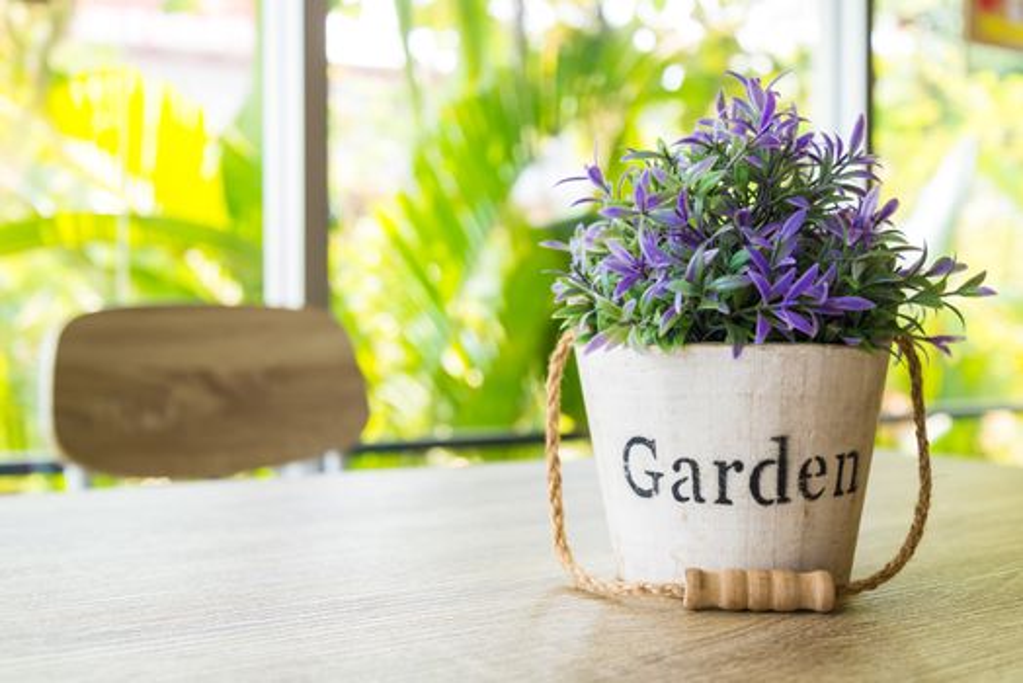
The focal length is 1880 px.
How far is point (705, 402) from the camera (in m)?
0.825
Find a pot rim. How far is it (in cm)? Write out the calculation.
Position in the image: (746, 346)
Endpoints: (574, 346), (891, 346)
Apparent size = 891 - 574 = 317 px
True size ≈ 13.7 cm
Distance from the camera = focal length · true size / apparent size = 1880 · 13.7 / 317 = 81.2 cm
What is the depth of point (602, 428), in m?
0.864
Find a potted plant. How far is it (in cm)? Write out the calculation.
Position in the image: (738, 344)
Endpoints: (680, 594), (774, 90)
Apparent size = √((774 - 680)² + (594 - 90)²) = 513 px
True size ≈ 22.6 cm
Distance from the camera = focal length · true size / apparent size = 1880 · 22.6 / 513 = 82.8 cm
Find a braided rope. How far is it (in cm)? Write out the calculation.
Position in the image: (680, 590)
Endpoints: (547, 488), (930, 484)
Apparent size = √((930 - 547)² + (488 - 484)²) = 383 px
True size ≈ 17.6 cm
Distance from the camera = focal length · true size / apparent size = 1880 · 17.6 / 383 = 86.4 cm
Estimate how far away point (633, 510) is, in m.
0.852
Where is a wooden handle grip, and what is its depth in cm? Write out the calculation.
Position in the image: (760, 590)
Endpoints: (686, 588), (834, 592)
Apparent size = √((834 - 686)² + (592 - 588)²) = 148 px
True size ≈ 6.4 cm
Distance from the camera = focal length · true size / apparent size = 1880 · 6.4 / 148 = 81.3 cm
